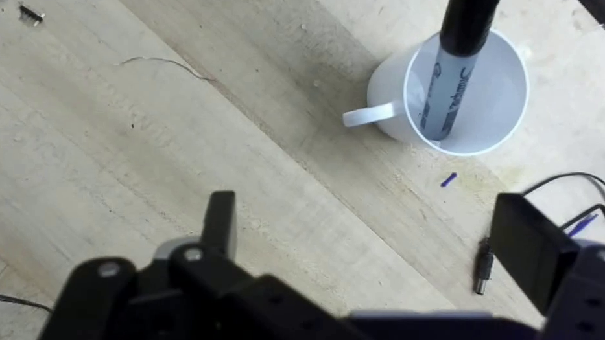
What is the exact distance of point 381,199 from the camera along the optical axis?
354mm

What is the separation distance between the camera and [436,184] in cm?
35.9

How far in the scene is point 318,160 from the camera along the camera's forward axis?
0.343 metres

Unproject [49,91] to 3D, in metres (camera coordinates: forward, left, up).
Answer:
(0.308, 0.169, 0.052)

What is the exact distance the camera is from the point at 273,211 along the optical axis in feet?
1.122

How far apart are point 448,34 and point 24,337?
13.15 inches

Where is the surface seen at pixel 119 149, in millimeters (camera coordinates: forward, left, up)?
(320, 125, 14)

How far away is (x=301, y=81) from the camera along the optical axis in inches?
13.15

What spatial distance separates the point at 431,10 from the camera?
0.343 metres

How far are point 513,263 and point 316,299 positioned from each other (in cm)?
22.1

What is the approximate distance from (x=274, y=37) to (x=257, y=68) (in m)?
0.025

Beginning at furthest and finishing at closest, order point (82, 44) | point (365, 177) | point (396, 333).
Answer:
point (365, 177) > point (82, 44) > point (396, 333)

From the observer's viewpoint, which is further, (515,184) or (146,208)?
(515,184)

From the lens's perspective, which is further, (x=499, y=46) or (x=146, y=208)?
(x=146, y=208)

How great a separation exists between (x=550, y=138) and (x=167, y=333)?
1.124 feet

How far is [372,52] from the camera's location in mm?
340

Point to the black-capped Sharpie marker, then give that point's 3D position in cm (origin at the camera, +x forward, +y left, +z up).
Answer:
(460, 54), at (24.9, -8.1, 6.0)

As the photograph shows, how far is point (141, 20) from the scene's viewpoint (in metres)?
0.312
